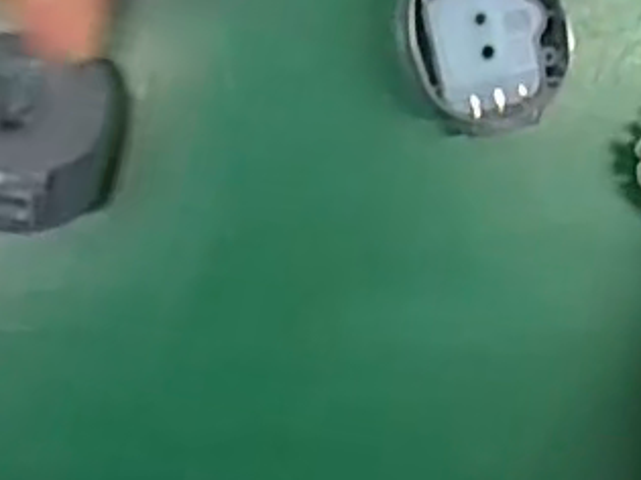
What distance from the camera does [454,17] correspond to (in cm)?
17.8

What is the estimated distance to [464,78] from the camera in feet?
0.586

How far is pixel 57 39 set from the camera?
0.163 metres

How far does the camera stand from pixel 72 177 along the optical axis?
0.540 ft

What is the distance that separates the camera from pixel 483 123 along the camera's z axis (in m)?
0.179
